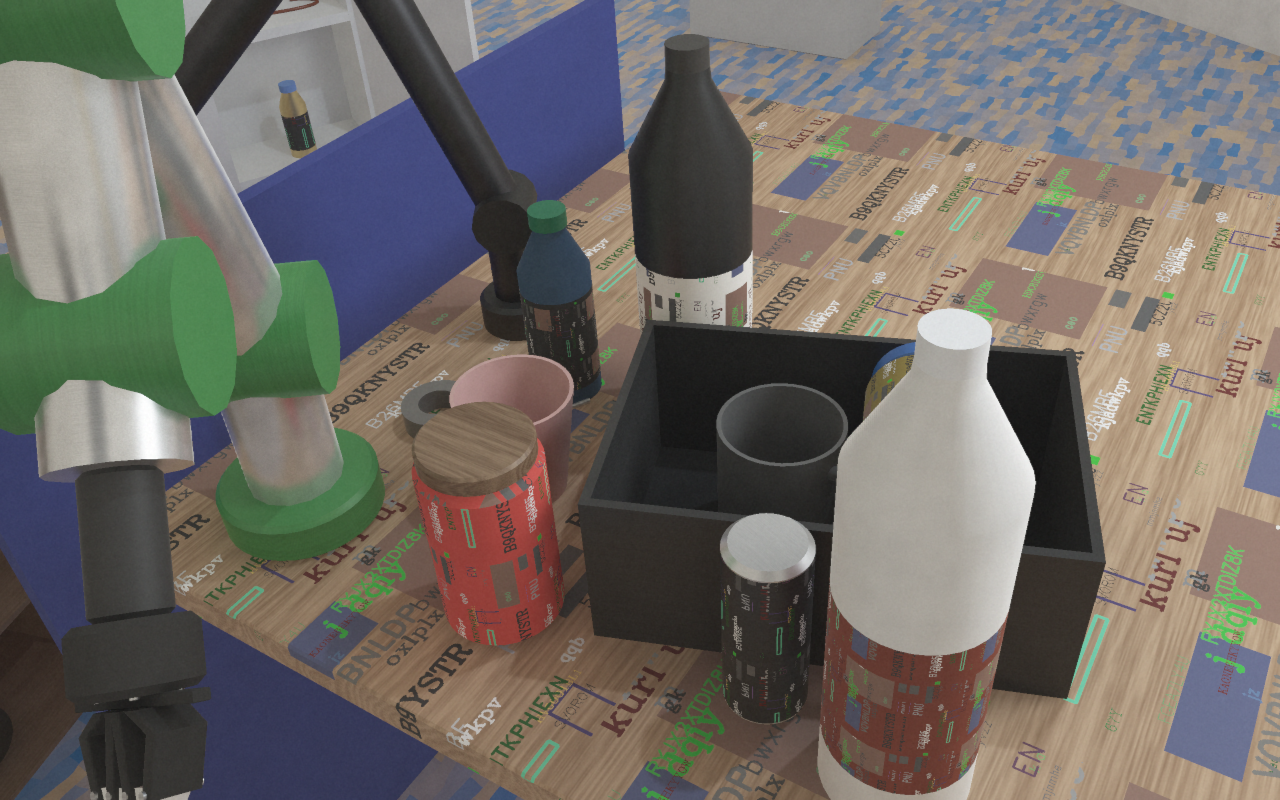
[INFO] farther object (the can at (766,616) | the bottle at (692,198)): bottle
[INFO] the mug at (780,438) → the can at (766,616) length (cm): 22.1
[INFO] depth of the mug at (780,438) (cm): 81.5
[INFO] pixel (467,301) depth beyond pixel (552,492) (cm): 24.1
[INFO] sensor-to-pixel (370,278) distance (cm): 122.8
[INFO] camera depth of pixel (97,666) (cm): 51.4
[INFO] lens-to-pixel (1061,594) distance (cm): 63.2
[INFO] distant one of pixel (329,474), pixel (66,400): pixel (329,474)
